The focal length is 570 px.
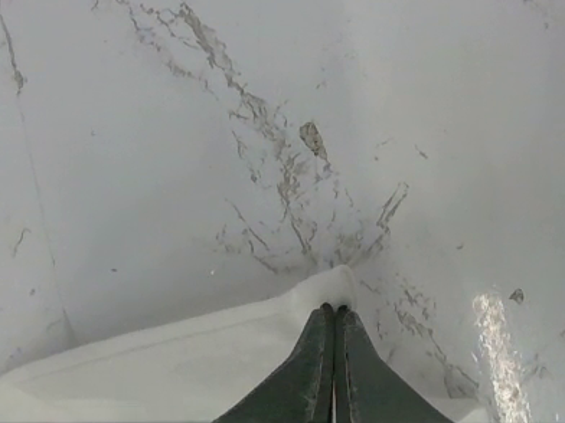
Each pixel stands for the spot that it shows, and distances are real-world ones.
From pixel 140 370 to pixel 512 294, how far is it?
0.145m

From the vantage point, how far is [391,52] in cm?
21.0

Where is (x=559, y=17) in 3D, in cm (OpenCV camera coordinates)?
(10.1, -7.1, 19.8)

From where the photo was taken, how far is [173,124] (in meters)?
0.225

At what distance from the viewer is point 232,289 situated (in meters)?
0.217

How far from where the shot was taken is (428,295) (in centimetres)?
20.3

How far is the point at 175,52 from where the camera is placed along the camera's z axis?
226 millimetres

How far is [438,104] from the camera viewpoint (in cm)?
20.5

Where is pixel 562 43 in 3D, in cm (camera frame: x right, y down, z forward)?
(10.2, -6.1, 19.8)

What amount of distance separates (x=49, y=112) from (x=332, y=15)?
0.118m

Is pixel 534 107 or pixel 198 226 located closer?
pixel 534 107

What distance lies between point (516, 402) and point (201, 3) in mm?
192

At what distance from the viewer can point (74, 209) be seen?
0.232 meters

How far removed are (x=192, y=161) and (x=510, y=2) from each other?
133mm

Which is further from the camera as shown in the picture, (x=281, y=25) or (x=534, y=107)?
(x=281, y=25)

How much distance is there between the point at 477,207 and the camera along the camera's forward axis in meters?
0.201

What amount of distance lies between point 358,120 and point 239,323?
0.089 metres

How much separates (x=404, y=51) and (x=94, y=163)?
127mm

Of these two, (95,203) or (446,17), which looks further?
(95,203)

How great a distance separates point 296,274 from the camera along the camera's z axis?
0.213 m

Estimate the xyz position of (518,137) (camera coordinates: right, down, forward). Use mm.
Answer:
(86, -27, 199)
